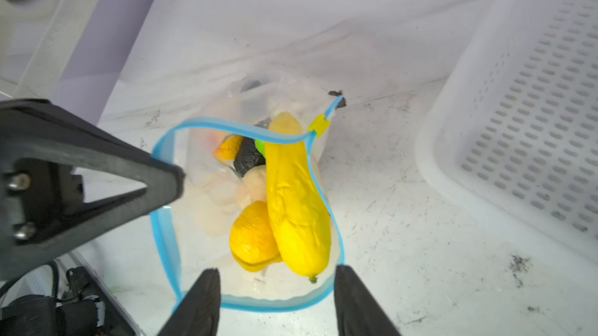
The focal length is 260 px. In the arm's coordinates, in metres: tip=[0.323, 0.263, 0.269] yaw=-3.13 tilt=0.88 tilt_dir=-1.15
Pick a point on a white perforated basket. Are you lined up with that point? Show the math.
White perforated basket: pixel (530, 143)
Where the gripper would land if it went straight down: (334, 252)
Offset right in the image ≈ 0.177 m
Offset up in the image ≈ 0.089 m
Image right, in the arm's axes = (cos(yaw), sin(yaw)) = (cos(-3.13), sin(-3.13)) = (-1.000, -0.012)
Image up, in the arm's axes = (-sin(yaw), cos(yaw)) = (0.012, -1.000)
Move = offset right × image right + offset up × image up = 0.177 × (-1.000, -0.012) + 0.089 × (0.012, -1.000) = (-0.176, -0.091) m
Goal = tip + move = (0.323, 0.263) + (-0.176, -0.091) = (0.147, 0.172) m
Distance to move = √((-0.176)² + (-0.091)²) = 0.198 m
Lined up (within 0.02 m)? 0.198 ≥ 0.02, so no
